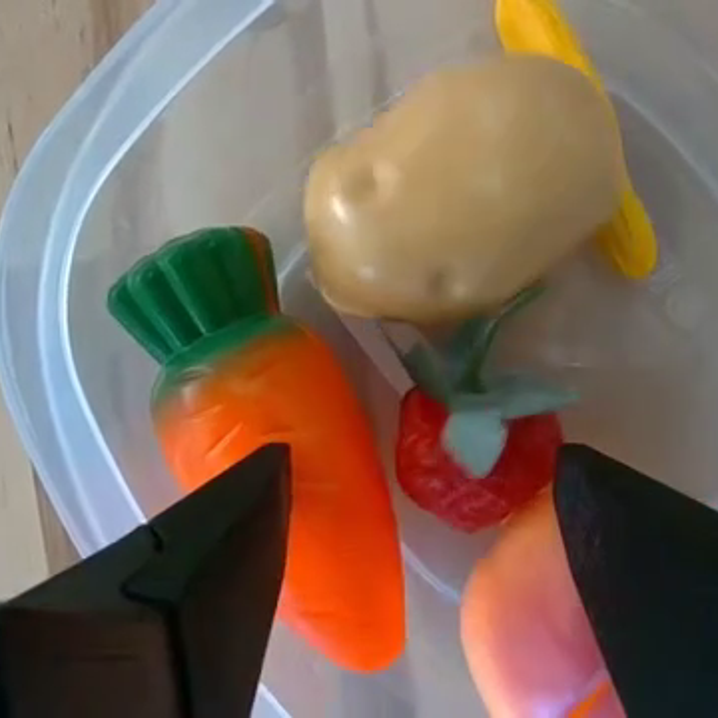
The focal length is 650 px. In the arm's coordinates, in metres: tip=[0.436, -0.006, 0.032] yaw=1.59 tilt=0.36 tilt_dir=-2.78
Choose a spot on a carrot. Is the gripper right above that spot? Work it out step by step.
Carrot: pixel (250, 391)
Where the gripper would land: (439, 466)
Error right in the image ≈ -0.034 m
Error up in the image ≈ 0.014 m
Image right, in the arm's axes = (cos(yaw), sin(yaw)) = (cos(1.59), sin(1.59)) = (-0.019, 1.000)
Image up, in the arm's axes = (-sin(yaw), cos(yaw)) = (-1.000, -0.019)
Move = error right * image right + error up * image up = -0.034 * (-0.019, 1.000) + 0.014 * (-1.000, -0.019) = (-0.013, -0.034) m
Goal = tip + move = (0.436, -0.006) + (-0.013, -0.034) = (0.423, -0.040) m
Distance to move = sqrt((-0.013)^2 + (-0.034)^2) = 0.036 m
Lined up (within 0.02 m)? 0.036 >= 0.02, so no
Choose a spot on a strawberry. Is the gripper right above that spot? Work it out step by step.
Strawberry: pixel (481, 435)
Where the gripper would land: (439, 466)
Error right in the image ≈ 0.008 m
Error up in the image ≈ 0.006 m
Image right, in the arm's axes = (cos(yaw), sin(yaw)) = (cos(1.59), sin(1.59)) = (-0.019, 1.000)
Image up, in the arm's axes = (-sin(yaw), cos(yaw)) = (-1.000, -0.019)
Move = error right * image right + error up * image up = 0.008 * (-0.019, 1.000) + 0.006 * (-1.000, -0.019) = (-0.006, 0.008) m
Goal = tip + move = (0.436, -0.006) + (-0.006, 0.008) = (0.430, 0.002) m
Distance to move = sqrt((-0.006)^2 + 0.008^2) = 0.010 m
Lined up (within 0.02 m)? 0.010 < 0.02, so yes
